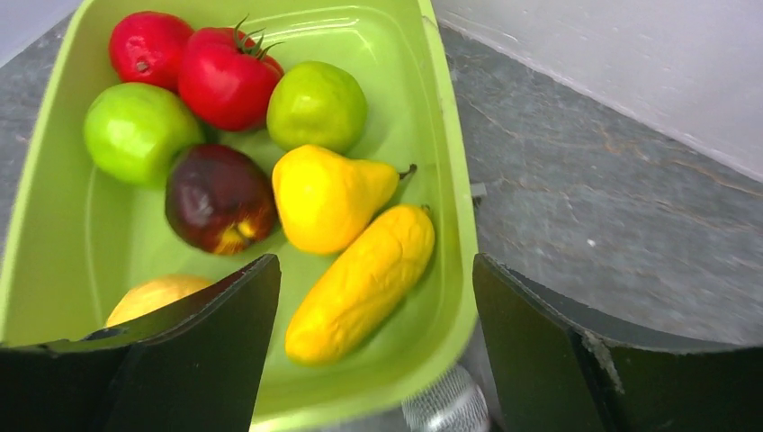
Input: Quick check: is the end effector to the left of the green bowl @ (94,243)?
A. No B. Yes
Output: A.
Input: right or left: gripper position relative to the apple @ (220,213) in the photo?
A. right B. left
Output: A.
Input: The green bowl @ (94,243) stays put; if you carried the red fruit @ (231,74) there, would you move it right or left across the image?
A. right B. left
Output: B.
